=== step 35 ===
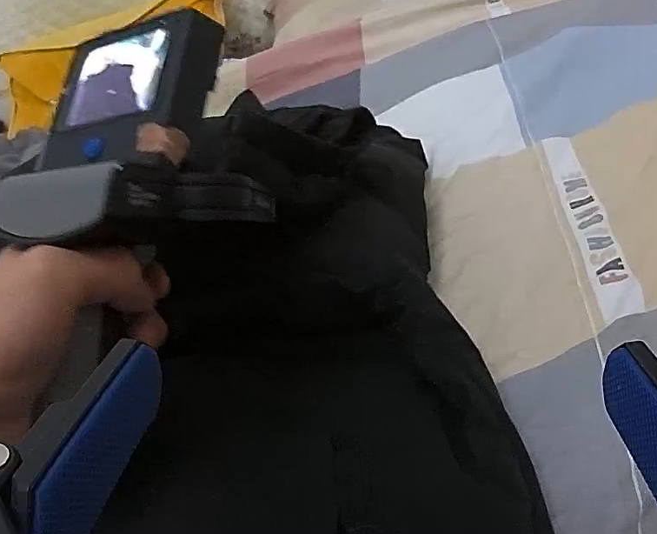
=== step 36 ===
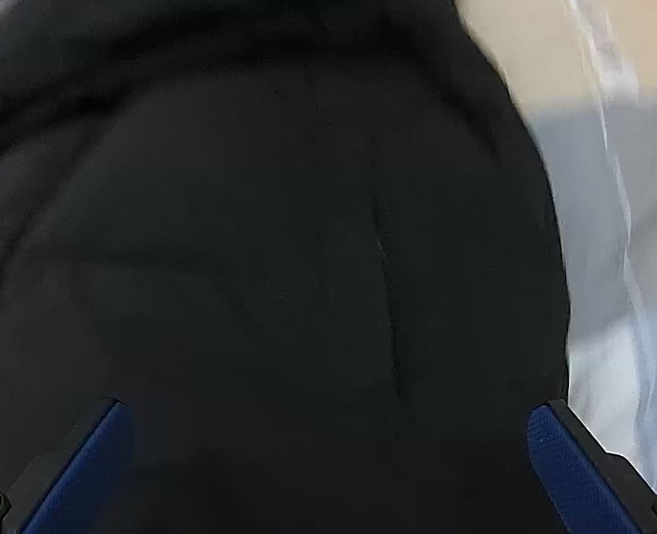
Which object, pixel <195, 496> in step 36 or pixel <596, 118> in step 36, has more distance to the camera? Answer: pixel <596, 118> in step 36
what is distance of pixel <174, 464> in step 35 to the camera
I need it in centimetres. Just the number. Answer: 24.4
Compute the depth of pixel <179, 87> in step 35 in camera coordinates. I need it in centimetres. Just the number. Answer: 20.5
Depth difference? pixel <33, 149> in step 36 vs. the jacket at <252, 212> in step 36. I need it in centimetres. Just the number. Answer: 8.9
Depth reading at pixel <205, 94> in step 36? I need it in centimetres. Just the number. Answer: 27.0
